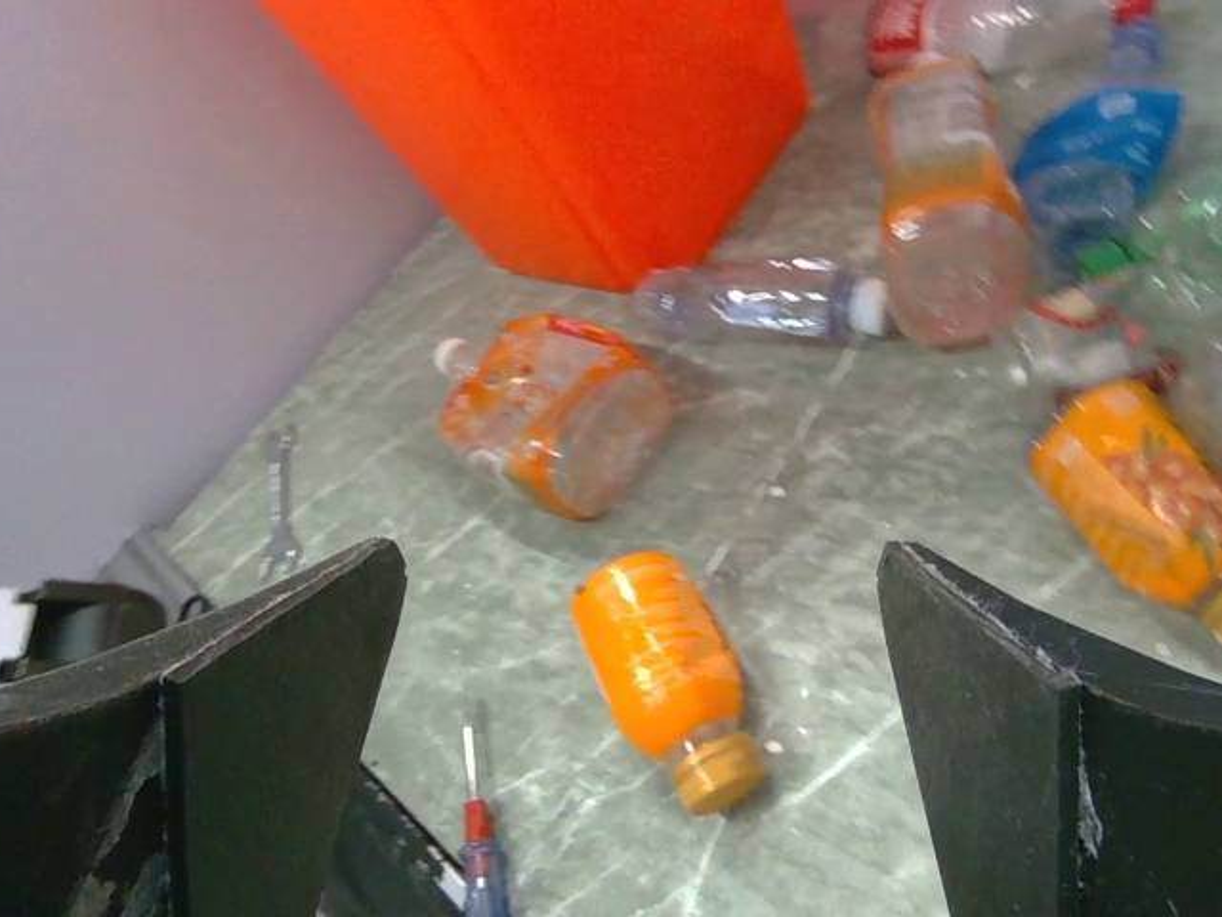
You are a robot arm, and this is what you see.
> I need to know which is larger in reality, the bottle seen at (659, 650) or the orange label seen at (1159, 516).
The bottle
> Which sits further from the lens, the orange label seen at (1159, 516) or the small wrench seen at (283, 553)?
The small wrench
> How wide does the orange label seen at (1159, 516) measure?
5.7 cm
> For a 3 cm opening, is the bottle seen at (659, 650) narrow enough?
Nope
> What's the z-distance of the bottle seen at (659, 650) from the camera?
37.4 cm
